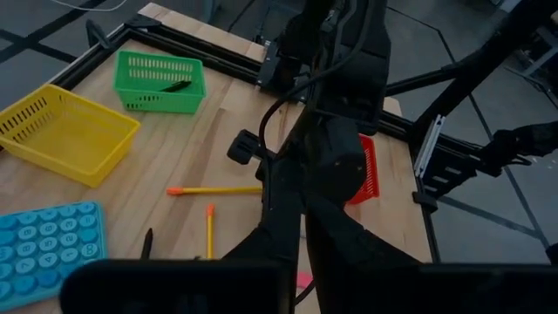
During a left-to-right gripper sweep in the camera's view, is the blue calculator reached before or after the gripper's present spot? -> before
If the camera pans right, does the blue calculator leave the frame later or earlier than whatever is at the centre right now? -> earlier
